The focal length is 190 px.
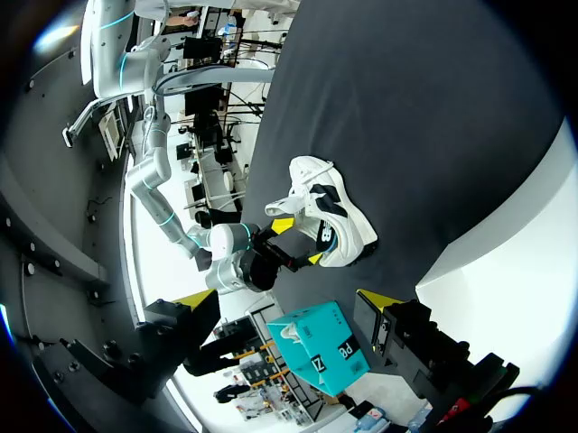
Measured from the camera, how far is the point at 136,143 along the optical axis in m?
3.851

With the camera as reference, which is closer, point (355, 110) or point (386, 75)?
point (386, 75)

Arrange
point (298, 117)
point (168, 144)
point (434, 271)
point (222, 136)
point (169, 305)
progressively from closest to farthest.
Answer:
point (169, 305) < point (434, 271) < point (298, 117) < point (222, 136) < point (168, 144)

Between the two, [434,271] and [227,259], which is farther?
[227,259]

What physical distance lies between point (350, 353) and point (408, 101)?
64.1 centimetres

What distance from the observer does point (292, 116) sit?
1.621ft

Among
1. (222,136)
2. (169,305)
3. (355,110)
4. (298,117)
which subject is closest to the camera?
(169,305)

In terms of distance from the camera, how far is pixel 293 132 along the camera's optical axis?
0.513m

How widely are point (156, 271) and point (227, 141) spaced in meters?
2.839

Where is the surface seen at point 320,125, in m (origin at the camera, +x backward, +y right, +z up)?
(-0.413, 0.079, 0.230)

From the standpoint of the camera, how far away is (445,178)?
8.11 inches

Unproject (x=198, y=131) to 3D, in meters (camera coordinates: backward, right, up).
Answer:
(-3.093, -1.714, 1.736)

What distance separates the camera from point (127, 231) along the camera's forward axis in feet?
8.678

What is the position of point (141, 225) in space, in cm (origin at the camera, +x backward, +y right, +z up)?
(-308.1, -299.7, -7.8)

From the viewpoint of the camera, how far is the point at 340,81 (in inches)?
12.37

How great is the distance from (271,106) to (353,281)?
0.607 m

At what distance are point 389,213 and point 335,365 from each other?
0.450 m

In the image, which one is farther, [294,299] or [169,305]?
[294,299]

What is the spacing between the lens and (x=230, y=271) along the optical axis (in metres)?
0.455

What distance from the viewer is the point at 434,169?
0.219 m

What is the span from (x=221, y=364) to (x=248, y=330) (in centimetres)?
83.7

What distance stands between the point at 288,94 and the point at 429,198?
46.9cm

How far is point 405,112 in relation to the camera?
0.229 meters
